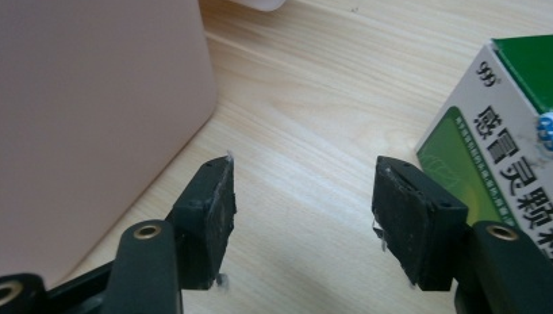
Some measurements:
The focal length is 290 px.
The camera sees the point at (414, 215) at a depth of 0.074 m.
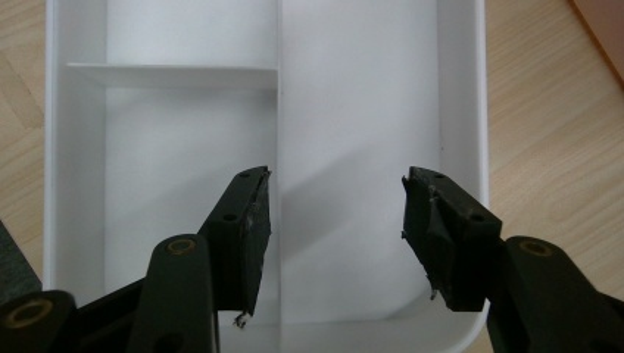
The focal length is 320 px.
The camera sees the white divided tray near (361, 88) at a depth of 0.148 m.
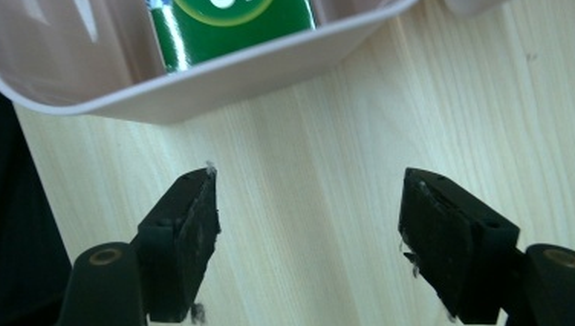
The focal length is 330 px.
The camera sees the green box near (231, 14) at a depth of 0.150 m.
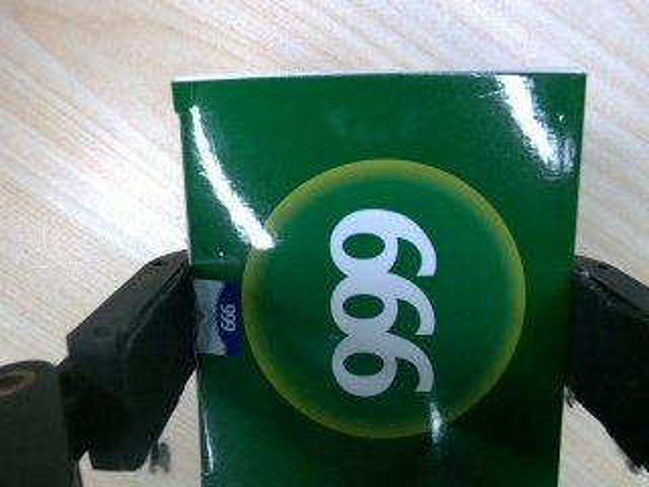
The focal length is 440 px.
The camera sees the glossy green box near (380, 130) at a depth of 0.075 m.
